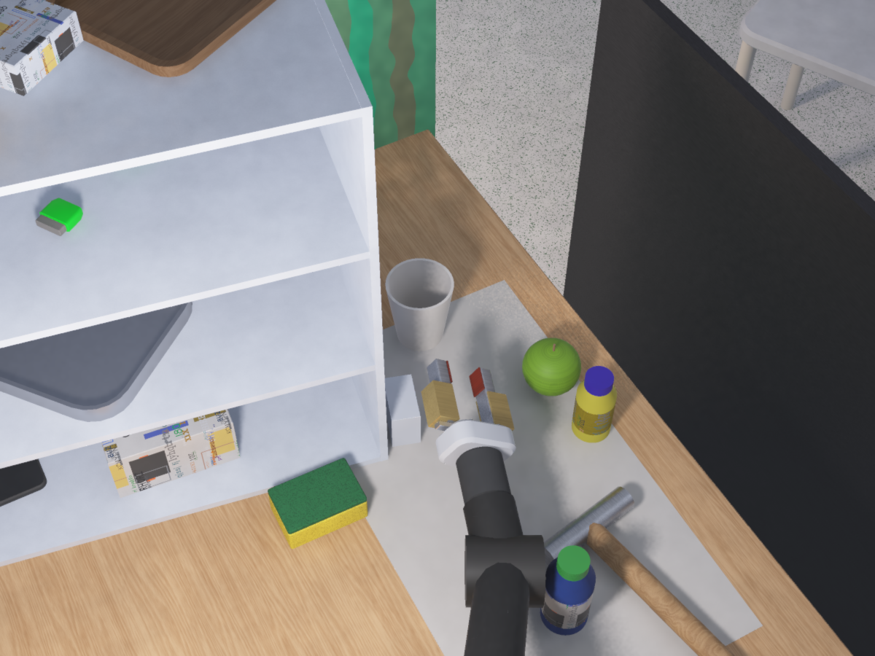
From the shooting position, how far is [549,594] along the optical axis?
1.197 m

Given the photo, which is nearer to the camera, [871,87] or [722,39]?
[871,87]

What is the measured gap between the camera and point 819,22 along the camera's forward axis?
7.402 feet

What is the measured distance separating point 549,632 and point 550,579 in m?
0.083

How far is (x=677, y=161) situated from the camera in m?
1.695

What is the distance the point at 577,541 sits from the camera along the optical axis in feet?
4.199

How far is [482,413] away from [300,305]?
0.707 feet

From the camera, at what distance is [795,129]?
1.472 m

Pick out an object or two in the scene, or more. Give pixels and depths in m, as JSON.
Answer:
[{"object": "plug", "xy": [59, 216], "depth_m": 1.110}, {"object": "bottle", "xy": [594, 405], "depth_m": 1.329}]

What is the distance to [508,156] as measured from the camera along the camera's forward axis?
269.9 cm

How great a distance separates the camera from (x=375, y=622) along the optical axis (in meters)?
1.249

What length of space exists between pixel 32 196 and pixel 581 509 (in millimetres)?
627

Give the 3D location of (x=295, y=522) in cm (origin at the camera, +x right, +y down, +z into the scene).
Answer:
(-14.2, 19.5, 127.5)

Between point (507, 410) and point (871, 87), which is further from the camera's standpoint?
point (871, 87)

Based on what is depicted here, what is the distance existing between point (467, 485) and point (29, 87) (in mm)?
540

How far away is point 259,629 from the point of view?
124.3cm

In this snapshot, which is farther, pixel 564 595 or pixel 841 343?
pixel 841 343

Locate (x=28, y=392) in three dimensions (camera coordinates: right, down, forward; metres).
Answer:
(-0.381, 0.060, 1.186)
